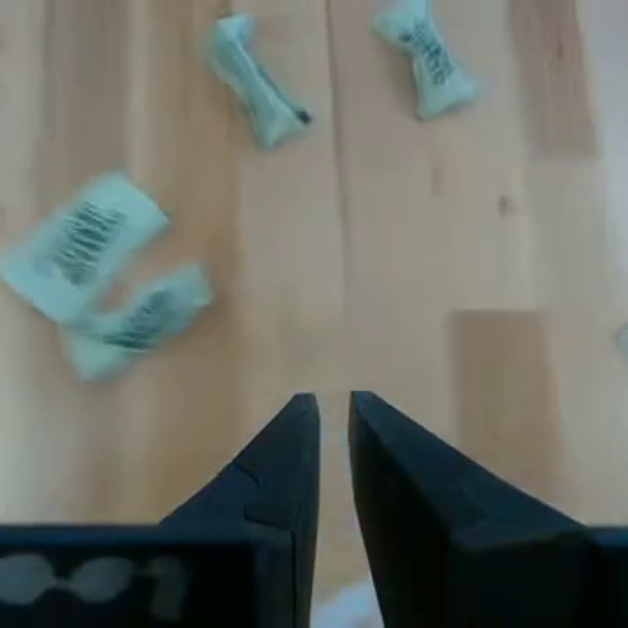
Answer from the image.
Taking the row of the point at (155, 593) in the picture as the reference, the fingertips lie above it.
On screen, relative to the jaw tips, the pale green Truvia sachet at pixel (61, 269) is higher.
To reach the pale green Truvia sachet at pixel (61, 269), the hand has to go left.
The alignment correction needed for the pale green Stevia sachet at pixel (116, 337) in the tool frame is 7.6cm to the left and 2.4cm down.
